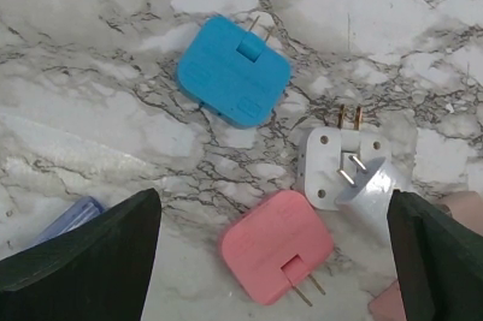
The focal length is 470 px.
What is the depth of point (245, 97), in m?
0.299
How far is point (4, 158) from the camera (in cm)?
26.4
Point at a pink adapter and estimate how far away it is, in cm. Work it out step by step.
Pixel: (280, 239)
Edges: (242, 284), (325, 226)
Size in pixels = √((325 - 242)² + (284 - 226)²) = 101 px
Actual size ≈ 6.4 cm
Depth = focal length × actual size / size in pixels = 470 × 6.4 / 101 = 29.8 cm
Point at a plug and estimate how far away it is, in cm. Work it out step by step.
Pixel: (365, 197)
Edges: (358, 222), (380, 157)
Size in pixels = √((380 - 358)² + (222 - 157)²) = 69 px
Actual size ≈ 4.5 cm
Depth = focal length × actual size / size in pixels = 470 × 4.5 / 69 = 30.7 cm
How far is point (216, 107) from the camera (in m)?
0.293
